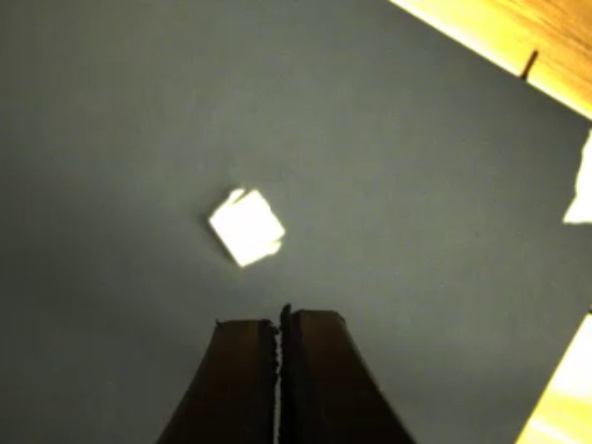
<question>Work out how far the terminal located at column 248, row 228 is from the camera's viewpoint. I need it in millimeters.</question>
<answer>Around 381 mm.</answer>
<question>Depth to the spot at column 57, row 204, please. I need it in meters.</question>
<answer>Around 0.372 m.</answer>
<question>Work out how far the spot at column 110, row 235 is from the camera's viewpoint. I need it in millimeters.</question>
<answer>Around 376 mm.</answer>
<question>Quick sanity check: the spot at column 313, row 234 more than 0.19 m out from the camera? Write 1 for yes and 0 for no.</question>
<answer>1</answer>
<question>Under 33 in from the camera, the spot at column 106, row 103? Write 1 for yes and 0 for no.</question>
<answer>1</answer>
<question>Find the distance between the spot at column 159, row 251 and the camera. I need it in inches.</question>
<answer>Around 14.9 in.</answer>
